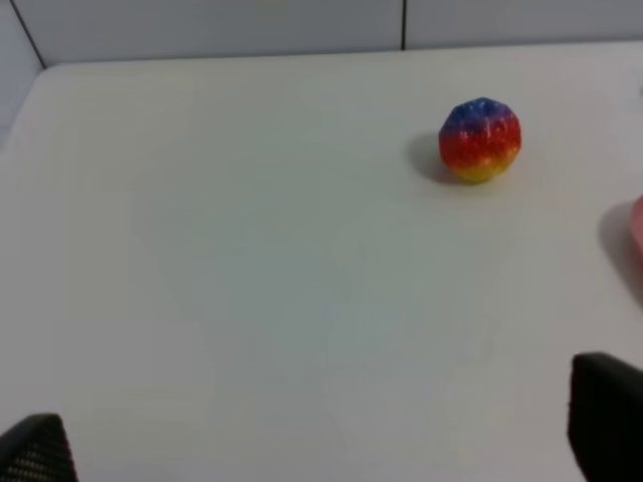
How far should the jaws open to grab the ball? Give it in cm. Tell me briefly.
Side to side, the width of the ball is about 6.9 centimeters.

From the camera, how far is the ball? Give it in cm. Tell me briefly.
Relative to the camera, the ball sits at a depth of 53.1 centimeters.

